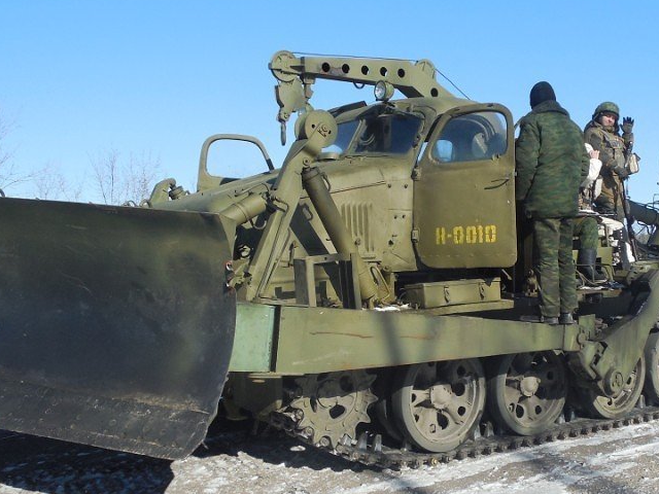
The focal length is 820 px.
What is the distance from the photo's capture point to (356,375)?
5.52 meters

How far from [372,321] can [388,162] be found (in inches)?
67.5

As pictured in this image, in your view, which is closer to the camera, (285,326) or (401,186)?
(285,326)

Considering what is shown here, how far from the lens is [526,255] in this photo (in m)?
6.68

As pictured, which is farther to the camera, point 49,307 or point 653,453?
point 653,453

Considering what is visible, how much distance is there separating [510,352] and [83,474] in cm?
308

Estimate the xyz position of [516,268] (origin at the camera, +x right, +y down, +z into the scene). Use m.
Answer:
(1.57, 0.18, 6.78)

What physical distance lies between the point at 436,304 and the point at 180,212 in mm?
2364

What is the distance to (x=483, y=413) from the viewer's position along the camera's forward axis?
644cm

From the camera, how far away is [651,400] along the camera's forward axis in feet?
25.0

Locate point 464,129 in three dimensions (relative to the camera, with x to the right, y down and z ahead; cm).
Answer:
(108, -94, 651)

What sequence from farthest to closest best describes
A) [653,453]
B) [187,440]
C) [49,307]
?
[653,453]
[49,307]
[187,440]

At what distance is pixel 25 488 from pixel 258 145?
11.4ft

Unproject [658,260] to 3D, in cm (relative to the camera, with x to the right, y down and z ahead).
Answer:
(327, 14, 796)

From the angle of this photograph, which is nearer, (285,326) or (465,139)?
(285,326)

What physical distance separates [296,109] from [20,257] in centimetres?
262

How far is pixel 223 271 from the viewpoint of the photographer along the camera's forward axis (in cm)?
452

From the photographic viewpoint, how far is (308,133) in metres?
5.26

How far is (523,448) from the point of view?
618 centimetres

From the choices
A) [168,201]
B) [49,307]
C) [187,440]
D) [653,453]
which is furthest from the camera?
[168,201]

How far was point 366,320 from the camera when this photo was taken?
504 centimetres

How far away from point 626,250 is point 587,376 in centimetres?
169

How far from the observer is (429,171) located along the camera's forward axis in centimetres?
634
